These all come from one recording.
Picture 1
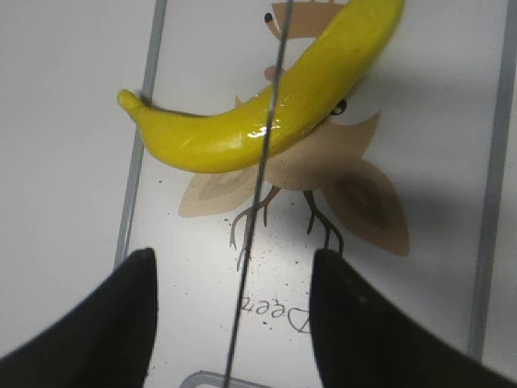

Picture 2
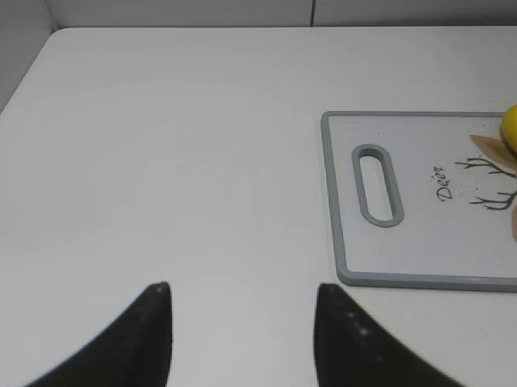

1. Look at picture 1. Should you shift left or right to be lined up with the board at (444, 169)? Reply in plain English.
Horizontally, the board at (444, 169) is offset from the gripper to the right.
